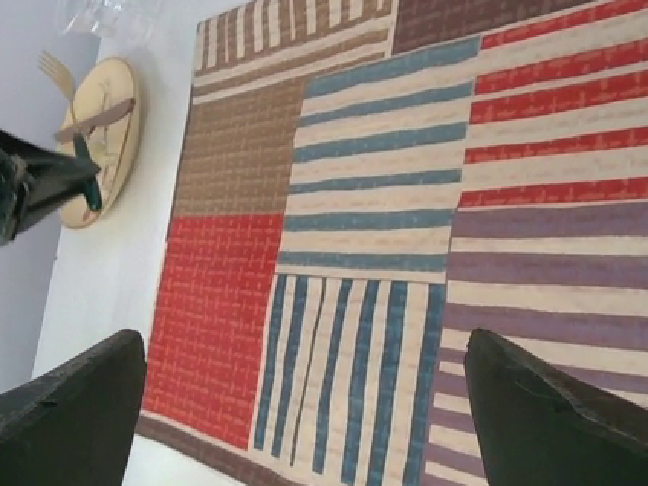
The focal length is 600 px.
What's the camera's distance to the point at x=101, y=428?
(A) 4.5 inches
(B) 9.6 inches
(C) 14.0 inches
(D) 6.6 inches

(A)

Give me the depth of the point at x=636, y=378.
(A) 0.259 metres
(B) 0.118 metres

(A)

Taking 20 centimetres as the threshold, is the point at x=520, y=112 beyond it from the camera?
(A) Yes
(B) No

(A)

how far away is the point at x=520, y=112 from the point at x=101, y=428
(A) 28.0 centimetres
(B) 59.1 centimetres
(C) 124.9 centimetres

(A)

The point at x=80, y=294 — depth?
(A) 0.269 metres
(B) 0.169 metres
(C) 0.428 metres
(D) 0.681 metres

(D)

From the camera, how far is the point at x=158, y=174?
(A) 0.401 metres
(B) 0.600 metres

(B)

